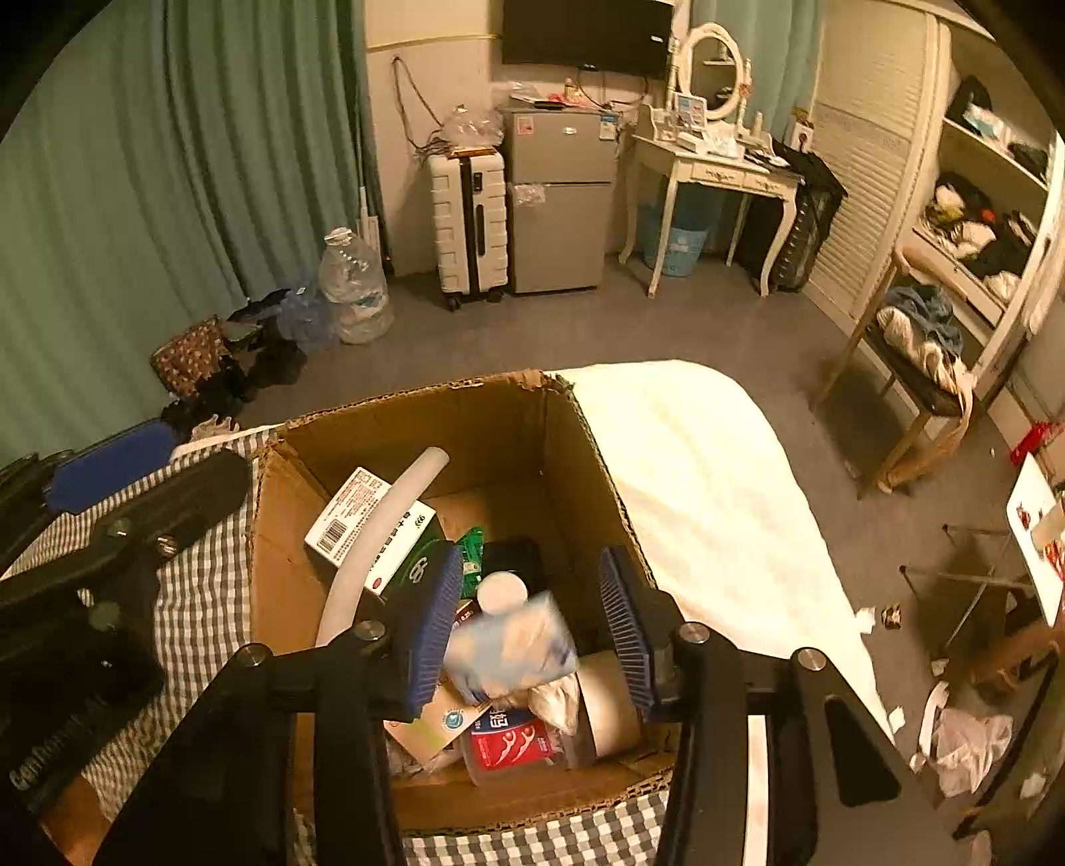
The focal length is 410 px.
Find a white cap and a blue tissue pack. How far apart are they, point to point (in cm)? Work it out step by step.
White cap: pixel (503, 593), depth ~ 25.1 cm
Blue tissue pack: pixel (510, 647), depth ~ 22.7 cm
Gap in the image plane ~ 2.7 cm
Depth gap = 25.1 - 22.7 = 2.4 cm
Total distance = sqrt(gap in the image plane**2 + depth gap**2) = sqrt(2.7**2 + 2.4**2) = 3.6 cm
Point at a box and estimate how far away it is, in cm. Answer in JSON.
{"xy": [426, 433], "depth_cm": 31.0}
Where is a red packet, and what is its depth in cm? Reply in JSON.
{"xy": [510, 743], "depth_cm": 23.2}
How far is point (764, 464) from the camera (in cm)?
43.0
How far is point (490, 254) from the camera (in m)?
1.364
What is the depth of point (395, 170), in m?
1.240
